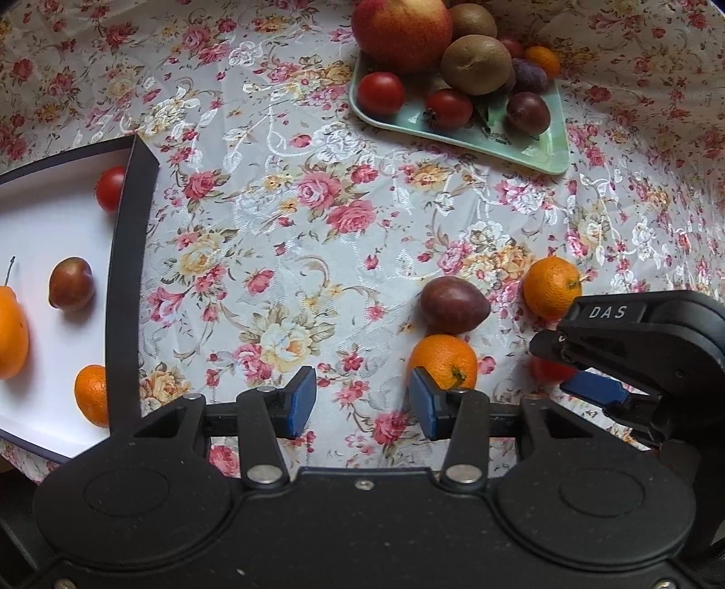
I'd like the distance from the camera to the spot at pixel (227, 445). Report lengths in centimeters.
About 18.2 centimeters.

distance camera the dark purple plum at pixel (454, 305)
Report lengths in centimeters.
About 18.4 centimeters.

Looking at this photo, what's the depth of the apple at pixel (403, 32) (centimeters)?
About 17.3 centimeters.

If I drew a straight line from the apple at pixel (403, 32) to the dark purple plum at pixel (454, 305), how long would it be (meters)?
About 0.181 meters.

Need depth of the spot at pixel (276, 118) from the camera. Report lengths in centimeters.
About 21.5 centimeters.

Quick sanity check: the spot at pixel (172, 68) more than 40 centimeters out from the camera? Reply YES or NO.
NO.

